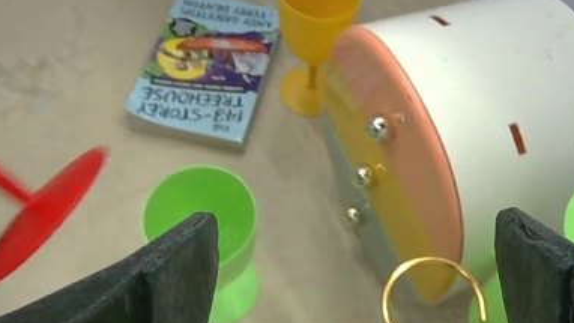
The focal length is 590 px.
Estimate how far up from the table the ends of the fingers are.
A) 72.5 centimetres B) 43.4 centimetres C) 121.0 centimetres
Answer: B) 43.4 centimetres
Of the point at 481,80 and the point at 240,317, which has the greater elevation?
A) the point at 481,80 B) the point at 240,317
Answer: A) the point at 481,80
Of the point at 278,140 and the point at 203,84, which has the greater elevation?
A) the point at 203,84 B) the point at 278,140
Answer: A) the point at 203,84
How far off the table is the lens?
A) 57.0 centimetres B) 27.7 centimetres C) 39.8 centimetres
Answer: A) 57.0 centimetres
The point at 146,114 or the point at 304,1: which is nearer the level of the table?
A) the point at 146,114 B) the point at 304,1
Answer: A) the point at 146,114
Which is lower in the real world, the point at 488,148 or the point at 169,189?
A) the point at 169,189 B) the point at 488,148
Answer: A) the point at 169,189
